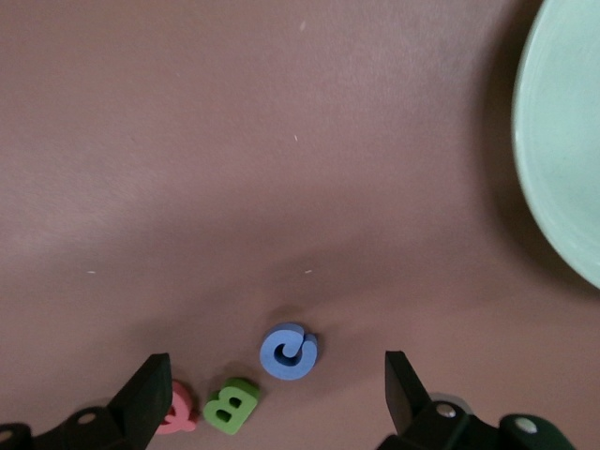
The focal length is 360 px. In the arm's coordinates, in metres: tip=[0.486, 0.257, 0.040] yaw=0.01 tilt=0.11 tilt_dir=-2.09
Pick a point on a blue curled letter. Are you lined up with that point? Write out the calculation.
Blue curled letter: pixel (288, 352)
Where the gripper would land: (286, 315)
Offset right in the picture ≈ 0.002 m
Offset up in the picture ≈ -0.019 m
Picture right, in the arm's axes = (cos(yaw), sin(yaw)) = (cos(0.01), sin(0.01)) = (1.000, 0.010)
Picture up, in the arm's axes = (-sin(yaw), cos(yaw)) = (-0.010, 1.000)
Move = offset right * picture right + offset up * picture up = 0.002 * (1.000, 0.010) + (-0.019) * (-0.010, 1.000) = (0.002, -0.019) m
Goal = tip + move = (0.486, 0.257) + (0.002, -0.019) = (0.488, 0.238) m
Length of the move = sqrt(0.002^2 + (-0.019)^2) = 0.019 m
Lined up (within 0.02 m)? 0.019 < 0.02, so yes
